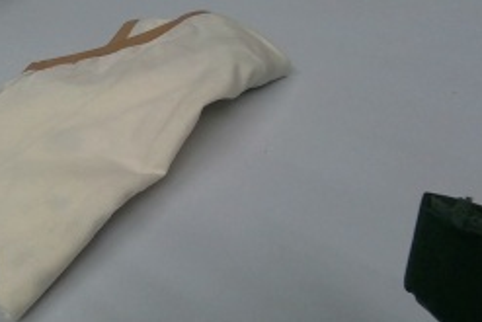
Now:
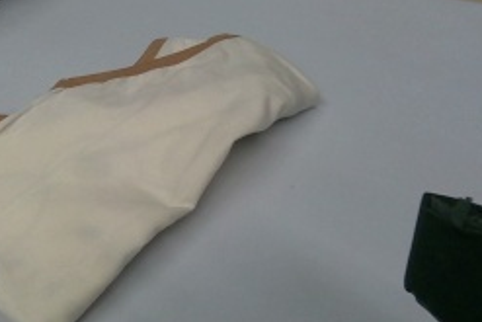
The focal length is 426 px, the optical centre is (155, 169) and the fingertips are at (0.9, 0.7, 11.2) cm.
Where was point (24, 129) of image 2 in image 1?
out of view
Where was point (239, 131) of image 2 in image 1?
[208, 98]
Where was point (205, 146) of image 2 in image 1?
[175, 115]
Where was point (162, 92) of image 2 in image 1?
[133, 68]
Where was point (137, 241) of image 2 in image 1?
[108, 208]
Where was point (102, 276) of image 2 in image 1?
[72, 243]
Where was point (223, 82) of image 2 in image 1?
[193, 55]
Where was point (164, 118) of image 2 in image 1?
[135, 91]
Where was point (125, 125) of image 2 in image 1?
[97, 101]
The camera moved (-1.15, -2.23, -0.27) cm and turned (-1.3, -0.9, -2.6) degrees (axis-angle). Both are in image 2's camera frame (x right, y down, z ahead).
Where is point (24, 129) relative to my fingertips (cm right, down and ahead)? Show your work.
Match in image 1: out of view, so can't triangulate
Depth ~ 27.4 cm
Right of the camera = (x - centre x) * depth / focal length = (24 - 155) * 27.4 / 426 = -8.4 cm
Down from the camera = (y - centre y) * depth / focal length = (129 - 169) * 27.4 / 426 = -2.6 cm
From the fingertips = (right, down, depth) - fingertips = (-8.4, -2.6, 27.4) - (0.9, 0.7, 11.2) = (-9.3, -3.3, 16.2) cm
Between the fingers? no
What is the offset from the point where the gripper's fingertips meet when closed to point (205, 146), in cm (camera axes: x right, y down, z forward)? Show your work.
Match in image 1: (175, 115)
Lens distortion: small
With the camera's turn undone = (175, 115) rotated by (1.3, 0.9, 2.6) degrees = (184, 106)
Shift in y = 106 - 146 = -40 px
Pixels from centre = 106 - 169 = -63 px
Depth = (focal length * move down - pixels from centre * move ahead) / shift = (426 * (-2.23) - (-63) * (-0.27)) / (-40) = (-949.98 - 17.01) / (-40) = -966.99 / (-40) = 24.2 cm
Right of the camera = (x - centre x) * depth / focal length = (205 - 155) * 24.2 / 426 = 2.8 cm
Down from the camera = (y - centre y) * depth / focal length = (146 - 169) * 24.2 / 426 = -1.3 cm
From the fingertips = (right, down, depth) - fingertips = (2.8, -1.3, 24.2) - (0.9, 0.7, 11.2) = (1.9, -2.0, 13.0) cm
Between the fingers? no
